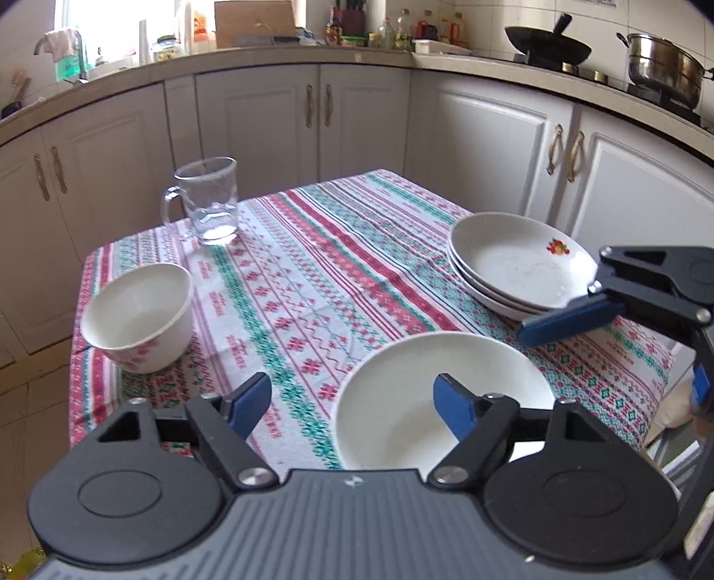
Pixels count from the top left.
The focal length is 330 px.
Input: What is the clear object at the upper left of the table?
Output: A glass mug
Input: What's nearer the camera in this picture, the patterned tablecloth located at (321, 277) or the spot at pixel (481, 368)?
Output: the spot at pixel (481, 368)
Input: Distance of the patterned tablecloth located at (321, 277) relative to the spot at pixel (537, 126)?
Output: approximately 76.8 centimetres
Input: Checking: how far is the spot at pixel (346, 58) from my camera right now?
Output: approximately 82.2 centimetres
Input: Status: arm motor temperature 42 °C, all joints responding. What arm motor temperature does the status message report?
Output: 42 °C
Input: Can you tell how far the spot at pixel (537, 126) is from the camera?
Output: approximately 70.0 centimetres
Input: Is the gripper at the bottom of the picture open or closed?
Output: The gripper is open.
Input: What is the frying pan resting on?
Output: The stove
